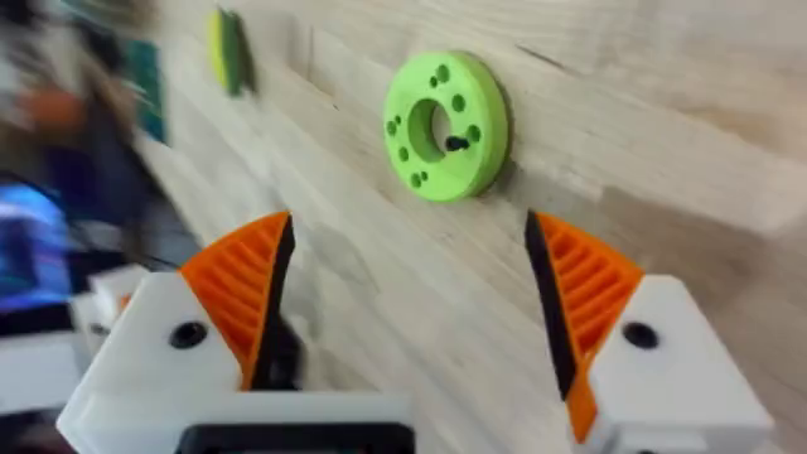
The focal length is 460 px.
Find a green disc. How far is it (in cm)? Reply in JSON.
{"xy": [444, 80], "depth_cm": 27.6}
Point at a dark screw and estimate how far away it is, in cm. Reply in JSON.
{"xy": [180, 339], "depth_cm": 13.4}
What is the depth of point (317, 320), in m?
0.474
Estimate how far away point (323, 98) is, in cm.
39.9
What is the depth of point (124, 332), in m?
0.137
